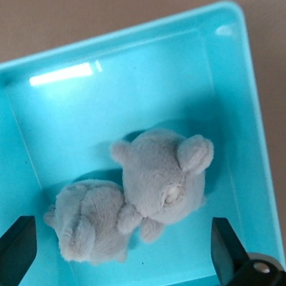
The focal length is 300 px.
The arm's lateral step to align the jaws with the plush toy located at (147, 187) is fifteen millimetres right.
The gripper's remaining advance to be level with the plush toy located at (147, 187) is one hundred nine millimetres.
